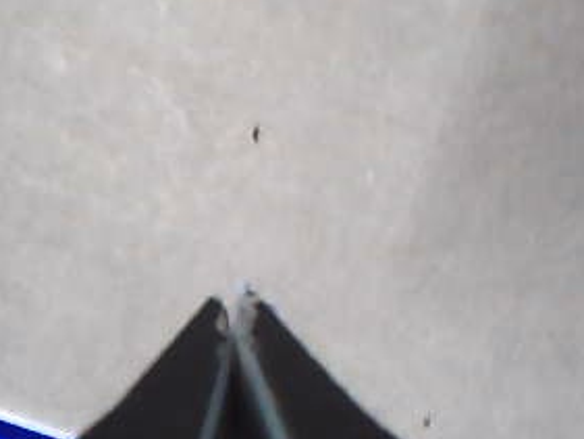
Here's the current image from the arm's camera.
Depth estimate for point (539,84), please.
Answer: 38 cm, roughly.
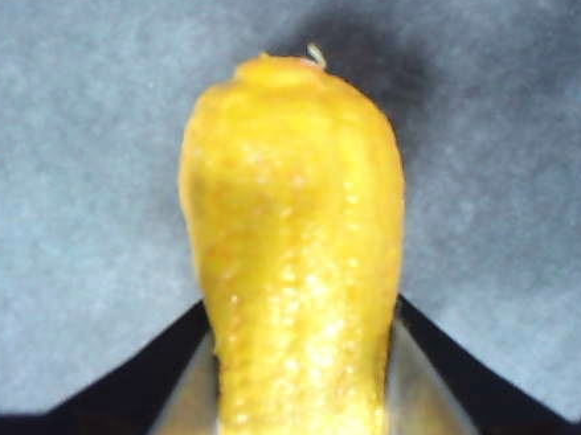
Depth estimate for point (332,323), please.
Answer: 10 cm, roughly.
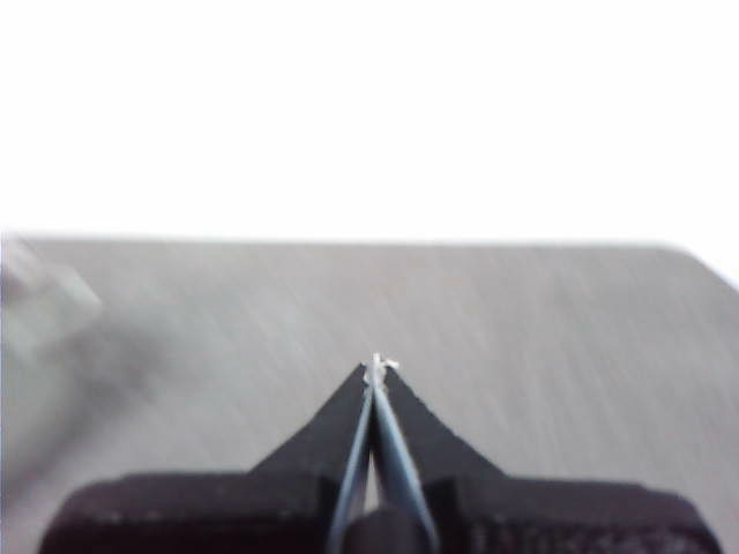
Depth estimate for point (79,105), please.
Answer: 71 cm, roughly.
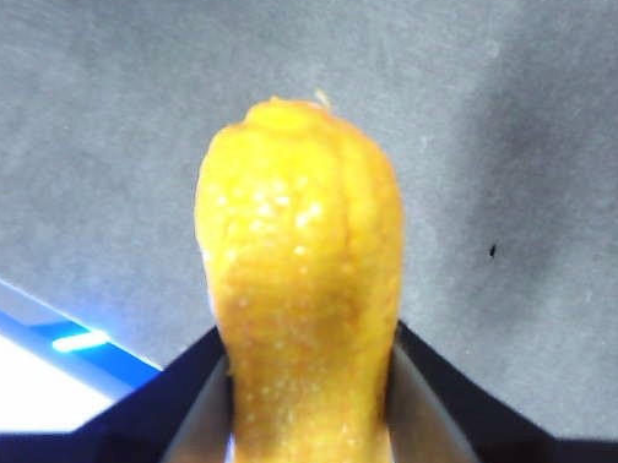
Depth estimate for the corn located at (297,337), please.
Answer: 10 cm, roughly.
